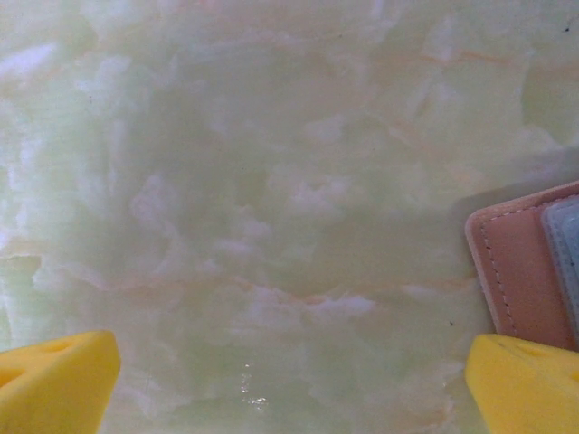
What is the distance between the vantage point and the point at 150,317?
0.11 m

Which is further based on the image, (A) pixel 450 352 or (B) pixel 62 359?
(A) pixel 450 352

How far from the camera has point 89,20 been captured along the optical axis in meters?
0.11

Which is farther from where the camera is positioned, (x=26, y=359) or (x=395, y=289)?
(x=395, y=289)

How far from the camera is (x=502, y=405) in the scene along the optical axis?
7.9cm

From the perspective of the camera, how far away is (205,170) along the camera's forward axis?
0.10 metres

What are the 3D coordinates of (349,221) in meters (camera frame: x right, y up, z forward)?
(0.016, -0.001, 0.097)

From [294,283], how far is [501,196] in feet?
0.19

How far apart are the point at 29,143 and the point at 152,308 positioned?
0.07 m

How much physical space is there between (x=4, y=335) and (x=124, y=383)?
0.04 meters

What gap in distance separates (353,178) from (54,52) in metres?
0.10

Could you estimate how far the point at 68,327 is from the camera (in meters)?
0.11

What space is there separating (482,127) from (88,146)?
11.3cm

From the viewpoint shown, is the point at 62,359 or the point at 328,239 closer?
the point at 62,359

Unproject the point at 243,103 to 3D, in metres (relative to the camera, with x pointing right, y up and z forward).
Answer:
(-0.013, 0.032, 0.101)

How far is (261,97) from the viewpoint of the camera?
100mm

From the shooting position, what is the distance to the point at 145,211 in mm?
106

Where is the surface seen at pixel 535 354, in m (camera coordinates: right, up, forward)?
(0.053, -0.030, 0.076)

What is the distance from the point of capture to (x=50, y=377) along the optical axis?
68 millimetres

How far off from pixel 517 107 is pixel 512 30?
2.0cm

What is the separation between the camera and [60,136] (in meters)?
0.11
